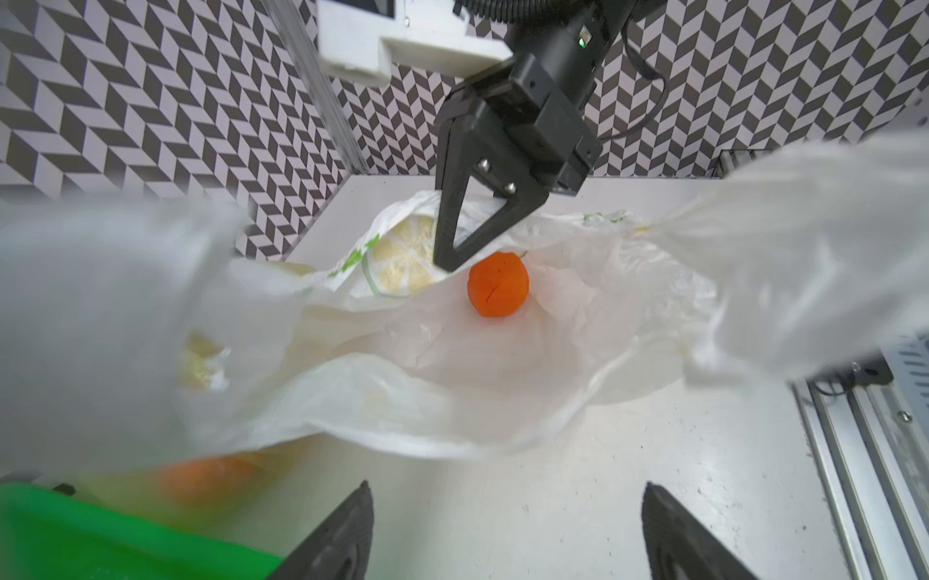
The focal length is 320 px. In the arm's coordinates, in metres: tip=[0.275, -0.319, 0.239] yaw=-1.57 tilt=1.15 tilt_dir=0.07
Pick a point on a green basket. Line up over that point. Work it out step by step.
Green basket: at (127, 546)
Going straight down, the gripper lands at: (534, 554)
Offset right in the image ≈ -0.284 m
Offset up in the image ≈ 0.001 m
Image right, in the arm's axes = (cos(yaw), sin(yaw)) = (cos(-1.57), sin(-1.57)) = (0.001, -1.000)
Image up, in the arm's axes = (-sin(yaw), cos(yaw)) = (1.000, 0.001)
Move = offset right × image right + offset up × image up = -0.284 × (0.001, -1.000) + 0.001 × (1.000, 0.001) = (0.001, 0.284) m
Goal = tip + move = (0.275, -0.319) + (0.001, 0.284) = (0.276, -0.035) m
Length of the move = √(0.001² + 0.284²) = 0.284 m
Lined up before moving (within 0.02 m)? 0.284 ≥ 0.02, so no
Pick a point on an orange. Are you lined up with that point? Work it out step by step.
Orange: at (504, 298)
Going straight down, the gripper lands at: (534, 554)
Offset right in the image ≈ -0.012 m
Offset up in the image ≈ 0.223 m
Image right, in the arm's axes = (cos(yaw), sin(yaw)) = (cos(-1.57), sin(-1.57)) = (0.001, -1.000)
Image up, in the arm's axes = (-sin(yaw), cos(yaw)) = (1.000, 0.001)
Move = offset right × image right + offset up × image up = -0.012 × (0.001, -1.000) + 0.223 × (1.000, 0.001) = (0.223, 0.012) m
Goal = tip + move = (0.275, -0.319) + (0.223, 0.012) = (0.498, -0.307) m
Length of the move = √(0.223² + 0.012²) = 0.223 m
Lined up (within 0.02 m)? 0.223 ≥ 0.02, so no
